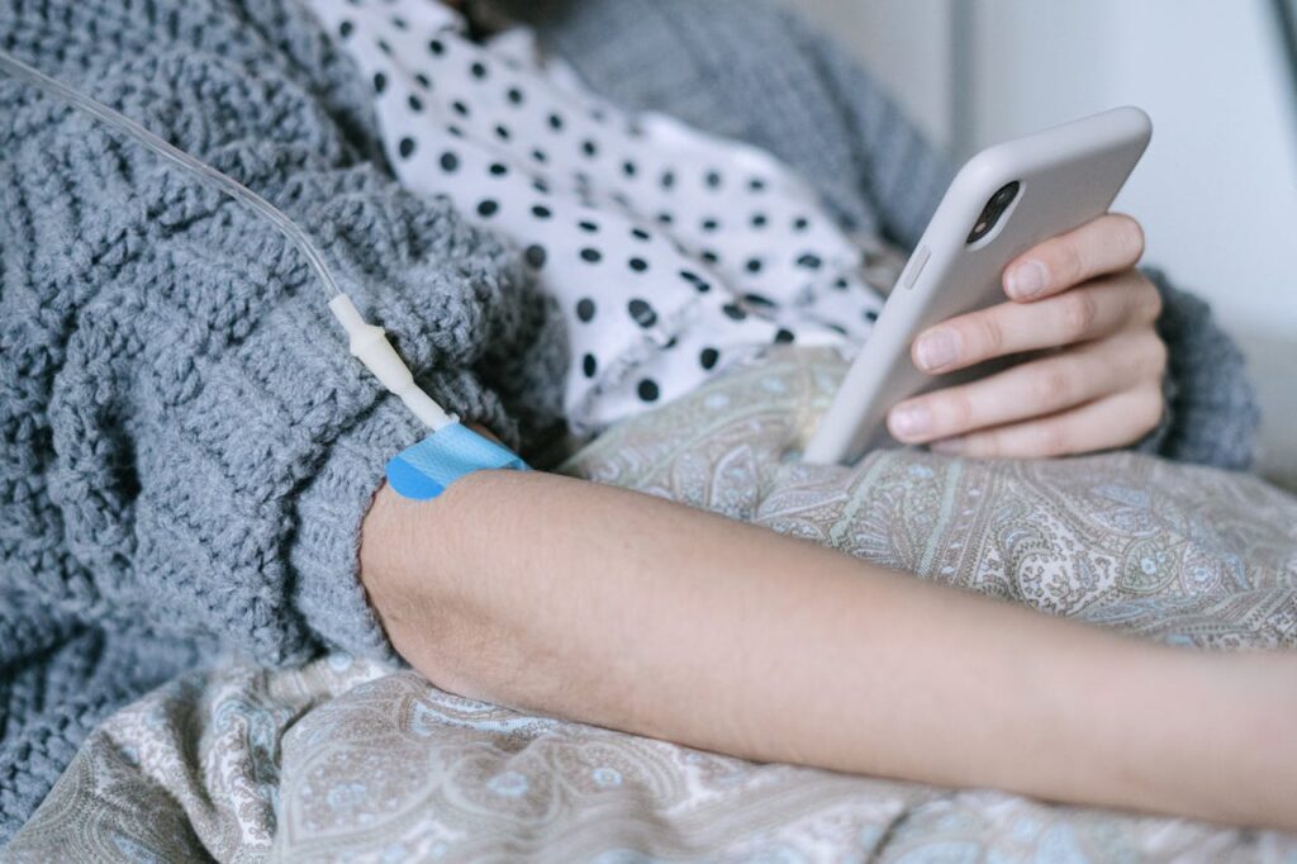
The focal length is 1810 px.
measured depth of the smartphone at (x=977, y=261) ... 564 mm
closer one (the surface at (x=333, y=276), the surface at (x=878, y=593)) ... the surface at (x=878, y=593)
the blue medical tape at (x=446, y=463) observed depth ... 516 mm
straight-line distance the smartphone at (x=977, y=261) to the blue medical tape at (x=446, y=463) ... 178 mm
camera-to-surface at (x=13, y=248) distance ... 543 mm
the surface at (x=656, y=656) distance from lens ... 477 mm
